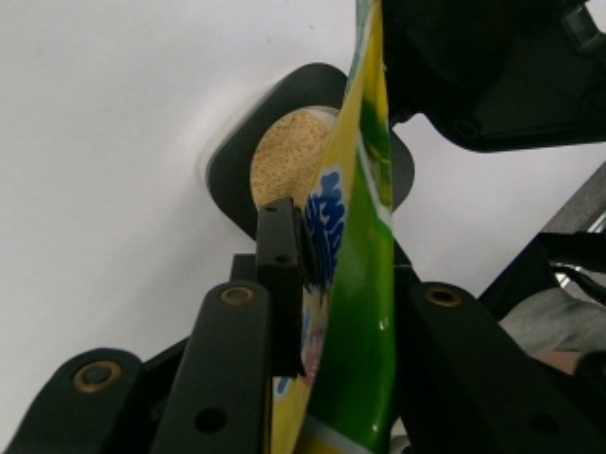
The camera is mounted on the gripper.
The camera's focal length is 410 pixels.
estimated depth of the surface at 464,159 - 28.7 centimetres
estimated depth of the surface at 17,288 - 21.6 centimetres
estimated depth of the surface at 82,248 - 22.3 centimetres
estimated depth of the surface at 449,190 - 28.9 centimetres
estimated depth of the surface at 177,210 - 23.5 centimetres
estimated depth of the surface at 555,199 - 31.7 centimetres
